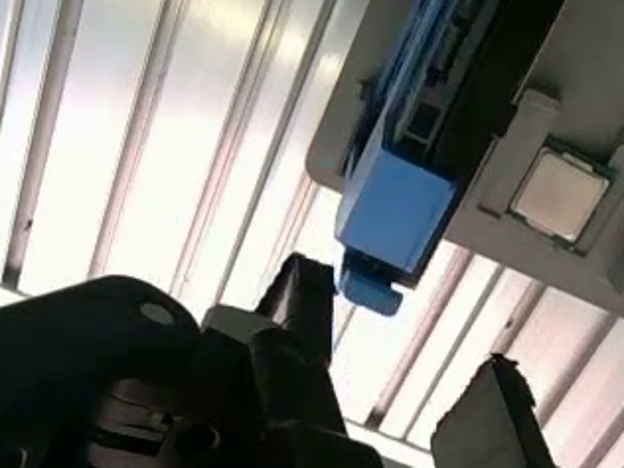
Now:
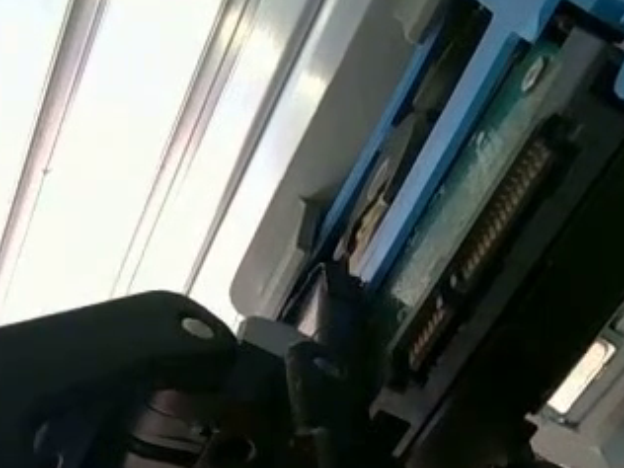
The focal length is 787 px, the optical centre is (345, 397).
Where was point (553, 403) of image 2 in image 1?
[560, 232]
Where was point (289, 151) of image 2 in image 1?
[344, 44]
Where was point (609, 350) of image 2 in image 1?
[604, 184]
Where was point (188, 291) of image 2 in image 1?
[271, 168]
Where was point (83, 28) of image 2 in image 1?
out of view
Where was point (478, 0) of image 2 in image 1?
out of view
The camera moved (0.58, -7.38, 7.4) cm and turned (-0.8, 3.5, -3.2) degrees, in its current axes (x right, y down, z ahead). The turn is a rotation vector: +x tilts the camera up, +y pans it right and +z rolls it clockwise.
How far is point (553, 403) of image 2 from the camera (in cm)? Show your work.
In image 1: (560, 232)
Lens distortion: small
Without the rotation = (560, 232) rotated by (0.8, -3.5, 3.2) degrees = (519, 234)
Shift in y = 234 - 403 = -169 px
Pixels from centre = 234 - 397 = -163 px
Depth = (focal length · move down - pixels from centre · move ahead) / shift = (787 · (-7.38) - (-163) · 7.4) / (-169) = (-5808.06 - (-1206.2)) / (-169) = -4601.86 / (-169) = 27.2 cm
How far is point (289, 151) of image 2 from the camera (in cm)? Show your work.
In image 1: (344, 44)
Lens distortion: small
Without the rotation = (344, 44) rotated by (0.8, -3.5, 3.2) degrees = (316, 29)
Shift in y = 29 - 151 = -122 px
Pixels from centre = 29 - 397 = -368 px
Depth = (focal length · move down - pixels from centre · move ahead) / shift = (787 · (-7.38) - (-368) · 7.4) / (-122) = (-5808.06 - (-2723.2)) / (-122) = -3084.86 / (-122) = 25.3 cm
